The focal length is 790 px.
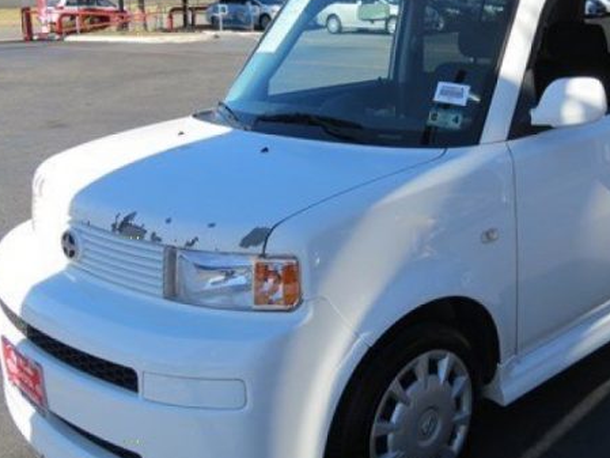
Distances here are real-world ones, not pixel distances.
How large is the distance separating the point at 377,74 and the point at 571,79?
37.7 inches

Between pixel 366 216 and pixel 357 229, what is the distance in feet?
0.17

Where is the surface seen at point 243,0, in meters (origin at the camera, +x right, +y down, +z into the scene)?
(-2.54, -9.52, 32.78)

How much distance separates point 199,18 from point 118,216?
1605 inches

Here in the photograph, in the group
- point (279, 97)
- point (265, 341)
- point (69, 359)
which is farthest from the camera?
point (279, 97)

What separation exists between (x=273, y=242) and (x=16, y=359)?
1.16 meters

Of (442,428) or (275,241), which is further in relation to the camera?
(442,428)

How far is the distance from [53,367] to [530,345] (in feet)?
5.65

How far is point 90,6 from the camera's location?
1326 inches

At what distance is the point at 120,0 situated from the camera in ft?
117

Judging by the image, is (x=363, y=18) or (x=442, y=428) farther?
(x=363, y=18)

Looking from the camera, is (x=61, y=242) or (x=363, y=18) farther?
(x=363, y=18)

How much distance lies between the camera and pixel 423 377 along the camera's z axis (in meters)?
2.68

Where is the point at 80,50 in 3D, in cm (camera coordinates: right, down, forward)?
(-629, -506, 2286)

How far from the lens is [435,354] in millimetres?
2695

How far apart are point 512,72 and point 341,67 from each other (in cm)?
100

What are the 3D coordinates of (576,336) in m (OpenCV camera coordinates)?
(1.13, 0.45, 3.23)

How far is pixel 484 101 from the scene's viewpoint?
9.38ft

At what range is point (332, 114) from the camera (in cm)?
320

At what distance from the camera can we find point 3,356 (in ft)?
10.1

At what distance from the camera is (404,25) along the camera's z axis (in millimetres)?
3421

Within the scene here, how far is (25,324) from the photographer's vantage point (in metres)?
2.83

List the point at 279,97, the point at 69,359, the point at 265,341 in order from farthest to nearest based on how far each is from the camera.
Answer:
the point at 279,97 > the point at 69,359 > the point at 265,341
